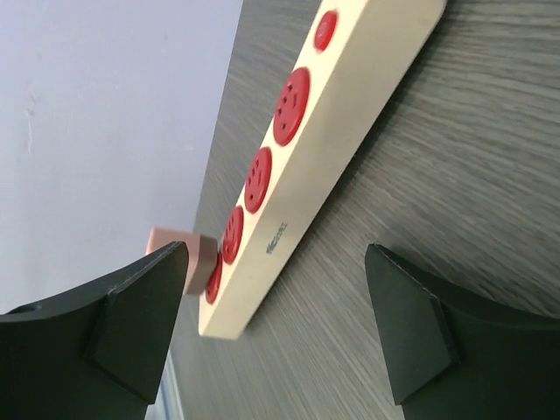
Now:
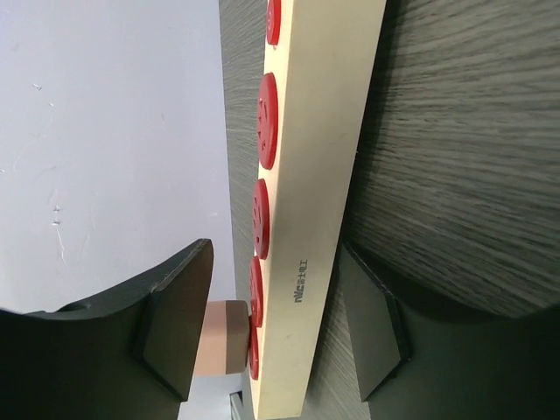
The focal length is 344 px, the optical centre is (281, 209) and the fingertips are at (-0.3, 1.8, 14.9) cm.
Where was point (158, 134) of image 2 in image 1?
[156, 53]
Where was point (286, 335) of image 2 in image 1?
[249, 276]
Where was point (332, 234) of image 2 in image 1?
[315, 210]
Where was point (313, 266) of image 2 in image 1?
[290, 230]
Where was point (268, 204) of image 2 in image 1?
[270, 172]
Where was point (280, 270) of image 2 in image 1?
[263, 228]
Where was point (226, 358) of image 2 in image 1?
[190, 281]
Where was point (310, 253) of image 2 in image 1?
[291, 219]
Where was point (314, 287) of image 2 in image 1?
[284, 245]
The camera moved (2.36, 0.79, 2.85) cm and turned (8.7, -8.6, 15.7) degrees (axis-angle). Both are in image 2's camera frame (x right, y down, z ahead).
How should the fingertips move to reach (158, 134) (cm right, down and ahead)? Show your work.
Same point in image 1: (156, 53)
Lens distortion: small
Without the rotation = (156, 53) rotated by (-8.7, 8.6, -15.7) degrees = (189, 146)
Shift in x = 189 - 158 = 31 px
Pixels from centre = 189 - 281 = -92 px
Depth = (focal length * move right - pixels from centre * move ahead) / shift = (344 * 2.36 - (-92) * 2.85) / 31 = (811.84 - (-262.2)) / 31 = 1074.04 / 31 = 34.6 cm
Right of the camera = (x - centre x) * depth / focal length = (158 - 281) * 34.6 / 344 = -12.4 cm
Down from the camera = (y - centre y) * depth / focal length = (134 - 209) * 34.6 / 344 = -7.5 cm
Offset = (right, down, depth) - fingertips = (-12.4, -7.5, 34.6) - (-0.3, 1.8, 14.9) = (-12.1, -9.3, 19.7) cm
Between the fingers? no
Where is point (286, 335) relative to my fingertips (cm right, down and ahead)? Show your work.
Same point in image 1: (249, 276)
Lens distortion: small
Without the rotation = (249, 276) rotated by (-8.7, 8.6, -15.7) degrees = (328, 331)
Shift in x = 328 - 286 = 42 px
Pixels from centre = 328 - 281 = 47 px
Depth = (focal length * move right - pixels from centre * move ahead) / shift = (344 * 2.36 - 47 * 2.85) / 42 = (811.84 - 133.95) / 42 = 677.89 / 42 = 16.1 cm
Right of the camera = (x - centre x) * depth / focal length = (286 - 281) * 16.1 / 344 = 0.2 cm
Down from the camera = (y - centre y) * depth / focal length = (335 - 209) * 16.1 / 344 = 5.9 cm
Offset = (right, down, depth) - fingertips = (0.2, 5.9, 16.1) - (-0.3, 1.8, 14.9) = (0.5, 4.1, 1.2) cm
Between the fingers? no
